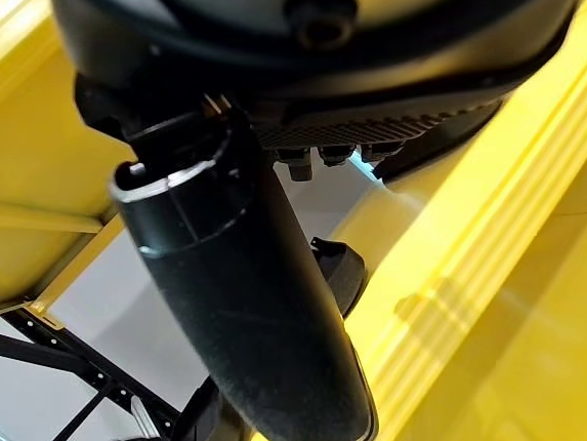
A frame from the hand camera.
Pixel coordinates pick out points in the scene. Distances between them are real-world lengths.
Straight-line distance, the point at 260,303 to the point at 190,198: 26 mm.
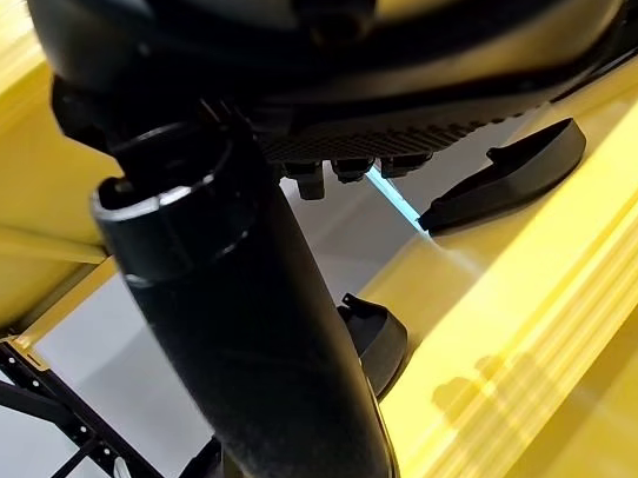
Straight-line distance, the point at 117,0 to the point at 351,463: 96 mm.
